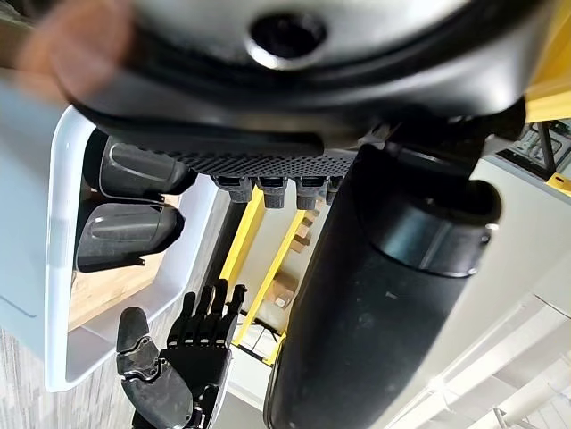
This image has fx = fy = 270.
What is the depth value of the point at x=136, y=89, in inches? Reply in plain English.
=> Relative to the camera, the point at x=136, y=89 sits at a depth of 2.0 inches.
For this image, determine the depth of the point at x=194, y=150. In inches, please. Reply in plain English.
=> The camera is separated from the point at x=194, y=150 by 2.8 inches.
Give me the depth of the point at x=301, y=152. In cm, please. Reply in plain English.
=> From where the picture was taken, the point at x=301, y=152 is about 6.7 centimeters away.
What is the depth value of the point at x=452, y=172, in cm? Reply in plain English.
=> The distance from the camera to the point at x=452, y=172 is 5.3 centimeters.
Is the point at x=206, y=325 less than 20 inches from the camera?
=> yes
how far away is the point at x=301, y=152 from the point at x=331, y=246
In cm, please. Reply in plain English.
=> Taking depth into account, the point at x=331, y=246 and the point at x=301, y=152 are 2.5 centimeters apart.
